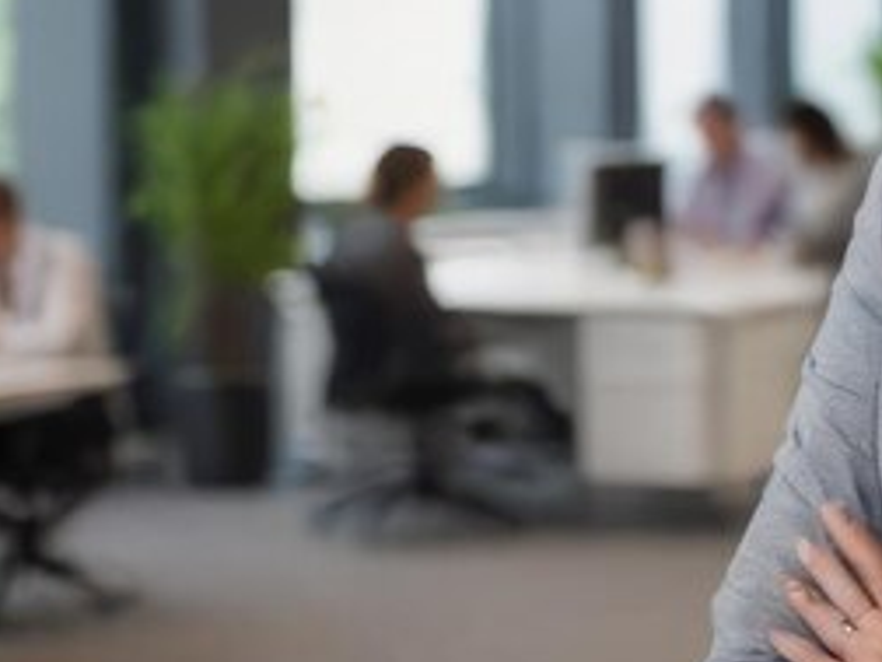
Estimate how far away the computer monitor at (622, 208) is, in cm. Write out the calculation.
Opposite edges: (617, 160), (617, 248)
Actual span ≈ 35.0 cm
Span in pixels = 248 − 160 = 88 px
Focal length ≈ 2990 px
Depth = focal length × actual span / span in pixels = 2990 × 35.0 / 88 = 1189.2 cm
